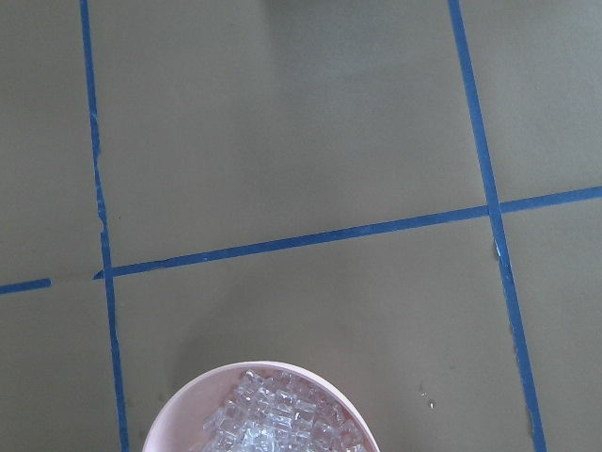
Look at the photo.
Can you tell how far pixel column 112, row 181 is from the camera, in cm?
That's 48.6cm.
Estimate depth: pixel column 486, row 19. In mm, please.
About 425mm.
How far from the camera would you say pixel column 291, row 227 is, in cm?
About 44.4cm from the camera.
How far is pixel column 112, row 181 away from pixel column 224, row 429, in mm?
Close to 289mm.
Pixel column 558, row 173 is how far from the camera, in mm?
Maybe 402mm.
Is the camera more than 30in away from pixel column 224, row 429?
no
